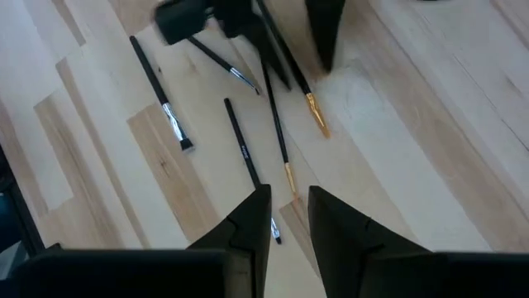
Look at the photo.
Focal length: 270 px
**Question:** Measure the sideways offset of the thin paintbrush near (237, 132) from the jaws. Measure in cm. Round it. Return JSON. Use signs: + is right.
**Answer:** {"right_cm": -4}

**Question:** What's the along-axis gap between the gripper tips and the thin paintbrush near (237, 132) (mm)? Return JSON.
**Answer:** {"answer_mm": 143}

